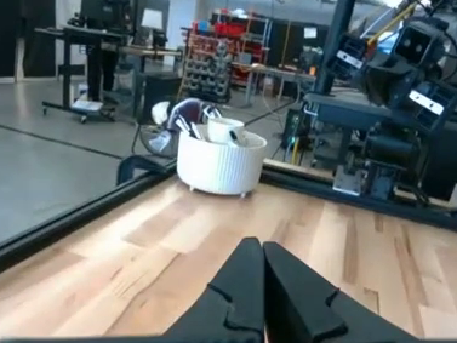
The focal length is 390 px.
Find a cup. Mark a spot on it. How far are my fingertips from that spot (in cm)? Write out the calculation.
Where the fingertips would meet: at (266, 257), depth ≈ 11.0 cm
Cup: at (222, 130), depth ≈ 62.8 cm
Ahead = object depth − fingertip depth = 62.8 − 11.0 = 51.8 cm
Right of the fingertips ≈ -2.3 cm
Down from the fingertips ≈ -11.3 cm
Distance = √(ahead² + right² + down²) = √(51.8² + (-2.3)² + (-11.3)²) = 53.1 cm
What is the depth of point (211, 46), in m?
4.906
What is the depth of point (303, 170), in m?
0.845
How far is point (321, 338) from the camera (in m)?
0.060
